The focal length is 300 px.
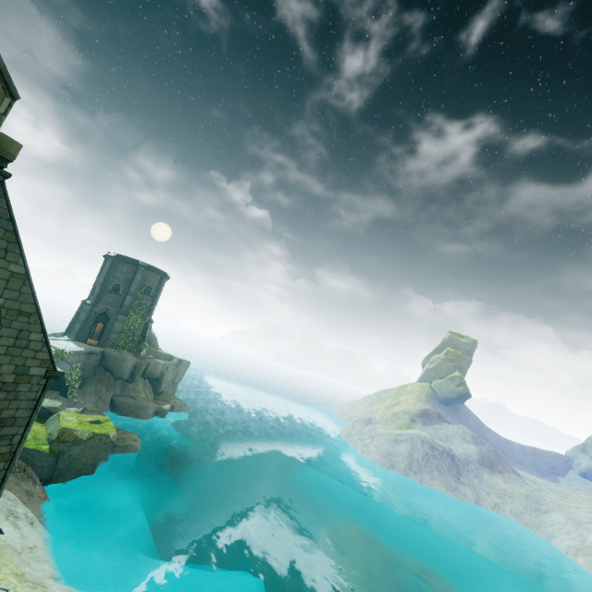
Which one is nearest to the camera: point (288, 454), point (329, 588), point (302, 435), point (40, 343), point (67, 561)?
point (40, 343)

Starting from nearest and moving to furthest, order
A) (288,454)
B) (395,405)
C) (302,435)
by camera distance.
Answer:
(288,454) → (302,435) → (395,405)

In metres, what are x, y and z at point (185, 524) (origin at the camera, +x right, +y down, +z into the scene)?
(-9.05, 18.67, 24.23)

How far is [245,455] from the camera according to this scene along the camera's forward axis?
43938mm

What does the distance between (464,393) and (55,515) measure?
6543cm

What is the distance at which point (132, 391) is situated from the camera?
101 ft

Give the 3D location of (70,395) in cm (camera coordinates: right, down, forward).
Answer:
(-1943, 858, 2553)

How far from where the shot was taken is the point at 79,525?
14281mm

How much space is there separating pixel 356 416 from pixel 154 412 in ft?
150

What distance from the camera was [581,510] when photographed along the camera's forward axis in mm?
30578

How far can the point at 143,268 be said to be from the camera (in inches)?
1280

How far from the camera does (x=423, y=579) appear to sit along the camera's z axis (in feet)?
80.9

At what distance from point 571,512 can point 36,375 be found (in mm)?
46763

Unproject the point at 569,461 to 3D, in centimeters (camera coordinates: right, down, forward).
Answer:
(4756, 2873, 5150)

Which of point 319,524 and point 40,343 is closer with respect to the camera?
point 40,343

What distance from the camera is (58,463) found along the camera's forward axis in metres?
15.2

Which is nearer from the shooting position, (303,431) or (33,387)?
(33,387)

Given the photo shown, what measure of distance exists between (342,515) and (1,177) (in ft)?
122

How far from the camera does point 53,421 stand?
16.5 metres

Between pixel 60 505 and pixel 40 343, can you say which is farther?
pixel 60 505

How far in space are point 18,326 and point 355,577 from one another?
1207 inches

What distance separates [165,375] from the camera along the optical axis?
3541 centimetres

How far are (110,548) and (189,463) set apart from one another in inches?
913
